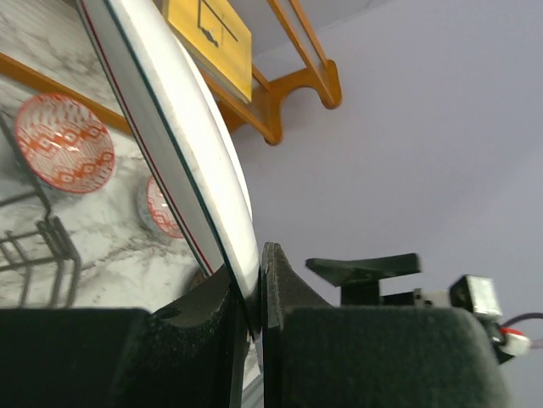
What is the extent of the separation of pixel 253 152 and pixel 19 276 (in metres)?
0.56

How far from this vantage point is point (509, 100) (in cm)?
60.7

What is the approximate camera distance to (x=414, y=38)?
677 mm

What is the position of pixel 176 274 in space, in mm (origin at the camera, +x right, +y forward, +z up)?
(-172, 583, -115)

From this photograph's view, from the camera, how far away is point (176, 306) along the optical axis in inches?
3.09

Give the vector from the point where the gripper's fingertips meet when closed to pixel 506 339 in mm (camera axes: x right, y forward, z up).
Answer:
(215, 147, -99)

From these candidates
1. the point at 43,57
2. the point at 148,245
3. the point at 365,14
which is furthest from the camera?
the point at 365,14

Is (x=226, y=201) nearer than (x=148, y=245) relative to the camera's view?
Yes

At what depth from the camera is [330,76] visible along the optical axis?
0.67 metres

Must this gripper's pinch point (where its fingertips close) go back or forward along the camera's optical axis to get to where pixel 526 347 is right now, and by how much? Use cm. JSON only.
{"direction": "forward", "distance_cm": 14.1}

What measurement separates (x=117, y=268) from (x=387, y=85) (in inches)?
24.40

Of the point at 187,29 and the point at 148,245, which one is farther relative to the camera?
the point at 148,245

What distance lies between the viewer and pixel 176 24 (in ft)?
1.42

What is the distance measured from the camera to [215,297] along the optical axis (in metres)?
0.08

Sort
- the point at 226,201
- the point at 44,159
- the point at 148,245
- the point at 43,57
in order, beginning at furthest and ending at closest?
1. the point at 148,245
2. the point at 43,57
3. the point at 44,159
4. the point at 226,201

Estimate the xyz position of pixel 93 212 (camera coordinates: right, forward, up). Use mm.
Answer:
(-250, 457, -6)

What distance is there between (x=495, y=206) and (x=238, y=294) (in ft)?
2.22

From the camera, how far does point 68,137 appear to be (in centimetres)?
42.4

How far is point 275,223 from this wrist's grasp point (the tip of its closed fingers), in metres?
0.65

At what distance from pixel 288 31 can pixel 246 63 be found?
157 millimetres

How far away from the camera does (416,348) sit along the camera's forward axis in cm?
3.1

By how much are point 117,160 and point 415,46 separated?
2.012 feet

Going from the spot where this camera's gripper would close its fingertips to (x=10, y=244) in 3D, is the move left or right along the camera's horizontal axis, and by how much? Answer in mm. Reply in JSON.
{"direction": "left", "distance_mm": 279}

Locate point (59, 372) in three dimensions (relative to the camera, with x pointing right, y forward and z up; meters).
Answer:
(-0.019, 0.030, -0.015)

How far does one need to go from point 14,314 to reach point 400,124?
739mm

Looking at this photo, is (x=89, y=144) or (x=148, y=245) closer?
(x=89, y=144)

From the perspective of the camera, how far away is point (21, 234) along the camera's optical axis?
36.8 centimetres
